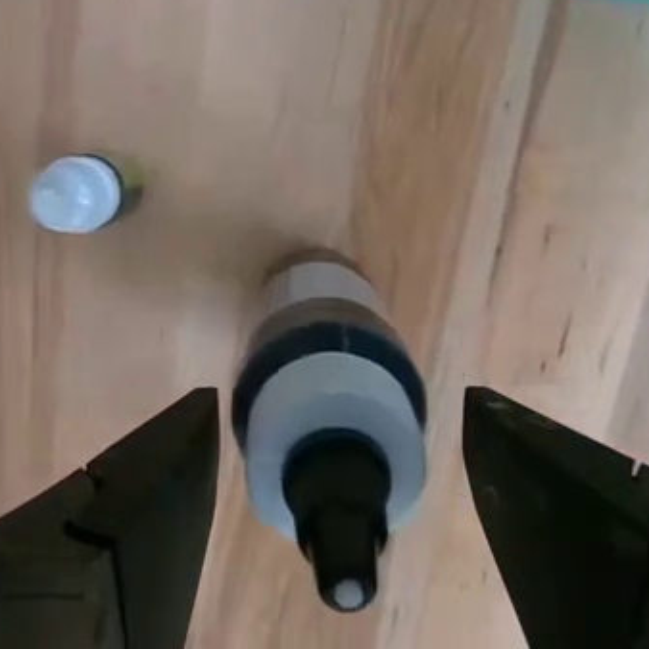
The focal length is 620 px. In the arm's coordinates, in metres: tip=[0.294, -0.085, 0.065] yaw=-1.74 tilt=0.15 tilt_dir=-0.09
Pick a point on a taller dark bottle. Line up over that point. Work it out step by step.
Taller dark bottle: pixel (331, 409)
Spot straight below the gripper: (346, 411)
Error right in the image ≈ -0.003 m
Error up in the image ≈ 0.007 m
Image right, in the arm's axes = (cos(yaw), sin(yaw)) = (cos(-1.74), sin(-1.74)) = (-0.168, -0.986)
Image up, in the arm's axes = (-sin(yaw), cos(yaw)) = (0.986, -0.168)
Move = error right * image right + error up * image up = -0.003 * (-0.168, -0.986) + 0.007 * (0.986, -0.168) = (0.007, 0.002) m
New position = tip + move = (0.294, -0.085) + (0.007, 0.002) = (0.301, -0.083) m
Distance to move = sqrt(0.007^2 + 0.002^2) = 0.007 m
Lined up to begin with (within 0.02 m)? 0.007 < 0.02, so yes
